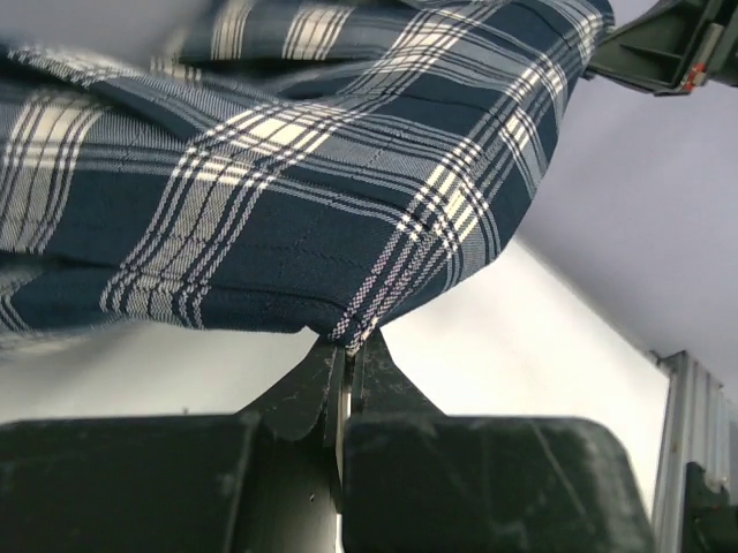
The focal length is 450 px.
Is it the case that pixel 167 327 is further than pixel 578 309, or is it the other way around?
pixel 578 309

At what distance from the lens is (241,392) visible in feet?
1.380

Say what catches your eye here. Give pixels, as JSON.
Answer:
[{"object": "cloth", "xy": [288, 207]}]

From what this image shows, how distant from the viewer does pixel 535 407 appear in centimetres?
58.2

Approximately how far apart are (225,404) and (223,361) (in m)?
0.042

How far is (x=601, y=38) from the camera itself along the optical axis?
1.187 feet

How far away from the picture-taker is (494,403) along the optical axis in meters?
0.553

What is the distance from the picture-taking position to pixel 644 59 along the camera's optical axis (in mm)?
373

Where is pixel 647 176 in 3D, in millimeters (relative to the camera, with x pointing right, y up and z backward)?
(417, 161, -678)

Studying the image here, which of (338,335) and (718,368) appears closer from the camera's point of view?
(338,335)

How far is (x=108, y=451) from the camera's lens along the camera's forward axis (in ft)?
0.106

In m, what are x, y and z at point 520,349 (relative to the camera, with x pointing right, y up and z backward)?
(0.205, -0.092, -0.624)

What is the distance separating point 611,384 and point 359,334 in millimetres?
678

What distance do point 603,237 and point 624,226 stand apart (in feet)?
0.124

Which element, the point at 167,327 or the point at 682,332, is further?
the point at 682,332

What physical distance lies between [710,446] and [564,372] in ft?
0.974

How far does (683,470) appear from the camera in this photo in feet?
2.099

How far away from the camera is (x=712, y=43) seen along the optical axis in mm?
351
